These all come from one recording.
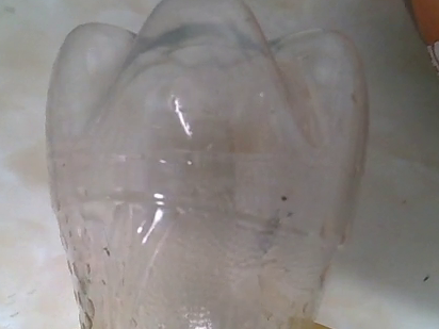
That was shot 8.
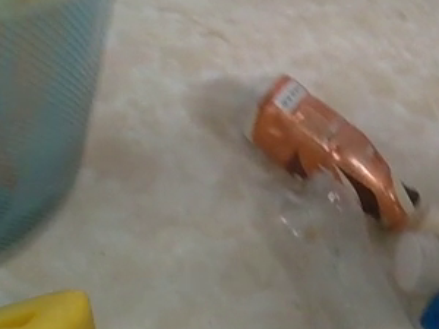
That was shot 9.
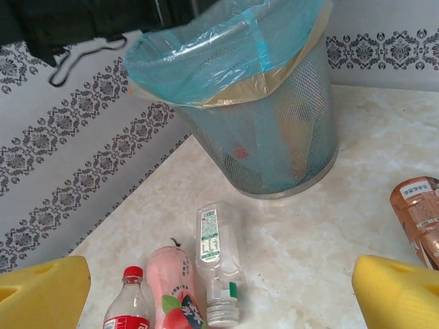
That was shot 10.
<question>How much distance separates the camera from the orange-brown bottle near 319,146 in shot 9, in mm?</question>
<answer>approximately 399 mm</answer>
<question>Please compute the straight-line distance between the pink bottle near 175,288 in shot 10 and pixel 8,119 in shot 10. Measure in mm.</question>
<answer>approximately 456 mm</answer>
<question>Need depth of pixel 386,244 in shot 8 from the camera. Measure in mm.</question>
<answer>approximately 133 mm</answer>
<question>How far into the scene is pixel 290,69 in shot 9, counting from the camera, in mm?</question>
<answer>approximately 519 mm</answer>
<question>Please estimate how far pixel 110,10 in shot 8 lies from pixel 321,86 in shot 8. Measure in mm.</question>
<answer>approximately 80 mm</answer>
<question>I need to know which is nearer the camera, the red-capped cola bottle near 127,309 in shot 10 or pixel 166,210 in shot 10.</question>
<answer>the red-capped cola bottle near 127,309 in shot 10</answer>
